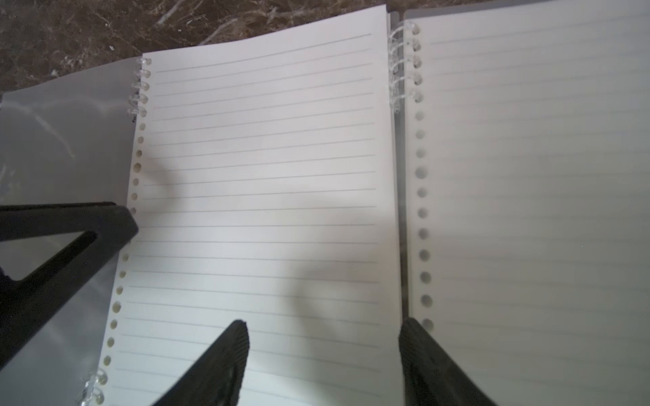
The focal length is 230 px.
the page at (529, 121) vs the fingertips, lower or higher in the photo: Higher
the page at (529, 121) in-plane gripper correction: Right: 9.8 cm, up: 7.1 cm
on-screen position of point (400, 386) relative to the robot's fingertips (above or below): Below
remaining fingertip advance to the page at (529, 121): 5.1 cm
